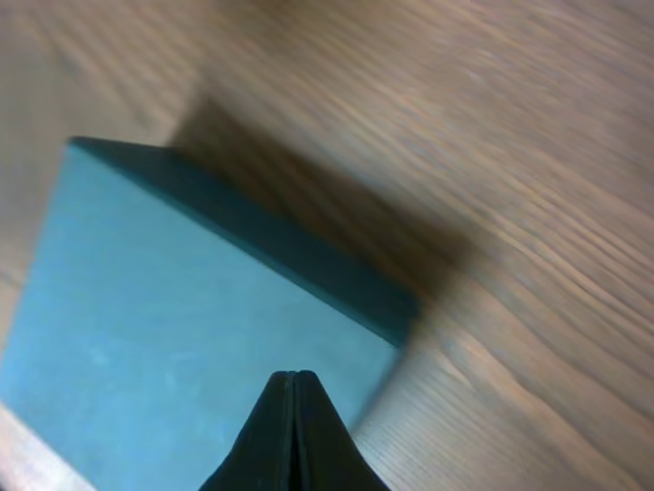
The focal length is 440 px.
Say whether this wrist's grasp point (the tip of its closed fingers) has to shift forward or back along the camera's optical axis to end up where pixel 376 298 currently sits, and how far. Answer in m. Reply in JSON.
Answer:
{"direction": "forward", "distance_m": 0.135}

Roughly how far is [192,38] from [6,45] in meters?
0.178

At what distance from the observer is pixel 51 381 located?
0.250m

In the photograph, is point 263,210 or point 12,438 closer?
point 263,210

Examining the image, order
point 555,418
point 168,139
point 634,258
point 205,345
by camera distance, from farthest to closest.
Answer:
point 168,139 > point 555,418 > point 634,258 > point 205,345

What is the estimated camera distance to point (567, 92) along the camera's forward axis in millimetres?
234

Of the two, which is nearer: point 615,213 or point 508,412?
point 615,213

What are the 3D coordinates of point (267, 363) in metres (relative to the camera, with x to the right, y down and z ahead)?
(-0.028, 0.056, 0.208)

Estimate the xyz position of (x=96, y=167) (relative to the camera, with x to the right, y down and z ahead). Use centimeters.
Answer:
(-12.1, -4.1, 22.1)

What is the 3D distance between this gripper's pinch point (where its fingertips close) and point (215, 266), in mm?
125

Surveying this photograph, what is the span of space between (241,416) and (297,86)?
19.3 cm

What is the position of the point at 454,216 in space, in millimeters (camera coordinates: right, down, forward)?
(72, -17, 257)

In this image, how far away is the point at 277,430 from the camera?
0.223 feet

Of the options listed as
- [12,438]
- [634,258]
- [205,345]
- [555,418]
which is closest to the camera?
[205,345]

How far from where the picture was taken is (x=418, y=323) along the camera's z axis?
0.271 metres

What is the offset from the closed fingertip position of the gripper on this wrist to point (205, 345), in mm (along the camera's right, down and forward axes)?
(-53, 15, 121)

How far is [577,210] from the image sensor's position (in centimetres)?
24.0

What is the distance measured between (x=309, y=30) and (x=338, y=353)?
0.628ft

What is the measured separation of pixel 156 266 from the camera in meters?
0.218

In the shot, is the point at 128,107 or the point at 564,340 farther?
the point at 128,107

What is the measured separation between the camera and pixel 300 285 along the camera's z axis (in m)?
0.200

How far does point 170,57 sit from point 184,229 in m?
0.152

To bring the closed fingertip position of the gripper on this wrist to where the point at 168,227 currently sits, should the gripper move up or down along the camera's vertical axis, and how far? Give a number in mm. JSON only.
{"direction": "up", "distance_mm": 44}

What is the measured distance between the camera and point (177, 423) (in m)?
0.228

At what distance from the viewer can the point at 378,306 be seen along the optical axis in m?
0.219

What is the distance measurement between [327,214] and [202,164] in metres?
0.095

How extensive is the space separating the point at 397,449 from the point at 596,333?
0.135 m
